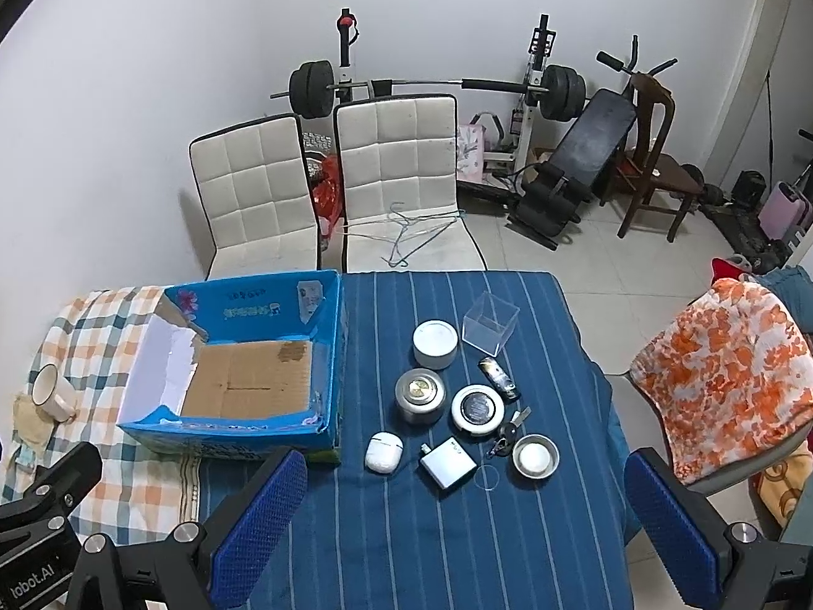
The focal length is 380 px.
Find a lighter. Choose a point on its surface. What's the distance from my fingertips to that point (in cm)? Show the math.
Where the fingertips would meet: at (466, 445), depth ≈ 12.9 cm
Lighter: at (498, 378), depth ≈ 57.7 cm
Forward = object depth - fingertip depth = 57.7 - 12.9 = 44.8 cm
Right of the fingertips ≈ 5.2 cm
Down from the fingertips ≈ 2.2 cm
Distance = sqrt(forward^2 + right^2 + down^2) = sqrt(44.8^2 + 5.2^2 + 2.2^2) = 45.2 cm
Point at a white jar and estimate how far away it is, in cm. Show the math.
Pixel: (434, 343)
Opposite edges: (412, 345), (457, 345)
Apparent span = 457 - 412 = 45 px
Actual span ≈ 6.8 cm
Depth = focal length * actual span / apparent span = 380 * 6.8 / 45 = 57.4 cm
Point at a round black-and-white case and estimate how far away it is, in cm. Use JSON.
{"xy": [478, 409], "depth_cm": 52.6}
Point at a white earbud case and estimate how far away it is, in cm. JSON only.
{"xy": [383, 453], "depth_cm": 48.2}
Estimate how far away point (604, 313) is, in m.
1.667
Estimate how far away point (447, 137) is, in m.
1.134
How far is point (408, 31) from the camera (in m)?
1.551
